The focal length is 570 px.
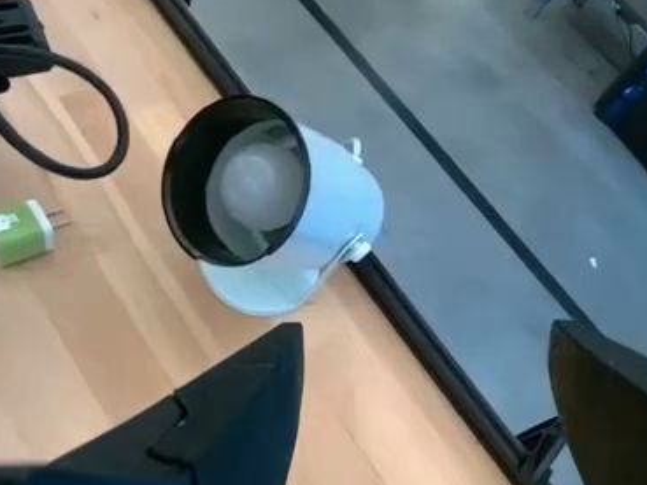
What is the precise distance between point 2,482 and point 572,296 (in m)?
2.087

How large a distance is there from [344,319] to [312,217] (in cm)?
17.6

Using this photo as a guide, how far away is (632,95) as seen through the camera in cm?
252.1

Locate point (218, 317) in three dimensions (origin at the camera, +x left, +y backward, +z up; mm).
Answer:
(83, -468, -61)

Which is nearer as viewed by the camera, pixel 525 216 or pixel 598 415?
pixel 598 415

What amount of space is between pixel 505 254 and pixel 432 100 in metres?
0.713

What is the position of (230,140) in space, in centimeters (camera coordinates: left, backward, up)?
(6.1, -39.5, 6.9)

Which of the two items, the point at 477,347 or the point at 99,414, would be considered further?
the point at 477,347

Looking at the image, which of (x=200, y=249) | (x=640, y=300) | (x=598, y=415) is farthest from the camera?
(x=640, y=300)

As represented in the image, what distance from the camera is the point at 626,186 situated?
2.427 metres

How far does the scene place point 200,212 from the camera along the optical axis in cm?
40.4

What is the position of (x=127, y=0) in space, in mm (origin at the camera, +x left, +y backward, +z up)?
(206, -629, 257)

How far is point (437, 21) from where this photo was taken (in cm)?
257.1

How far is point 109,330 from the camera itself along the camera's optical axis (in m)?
0.433

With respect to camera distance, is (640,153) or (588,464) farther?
(640,153)

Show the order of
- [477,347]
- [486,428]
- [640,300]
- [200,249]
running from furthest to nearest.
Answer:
[640,300] > [477,347] > [486,428] > [200,249]

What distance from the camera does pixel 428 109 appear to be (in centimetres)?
219.5

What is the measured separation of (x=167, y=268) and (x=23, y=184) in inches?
5.06

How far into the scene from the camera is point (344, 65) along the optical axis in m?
2.142

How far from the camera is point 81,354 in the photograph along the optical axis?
417mm

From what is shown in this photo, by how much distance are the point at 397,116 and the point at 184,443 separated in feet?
6.922

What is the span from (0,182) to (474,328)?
1.442 metres

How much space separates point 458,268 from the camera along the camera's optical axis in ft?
5.881
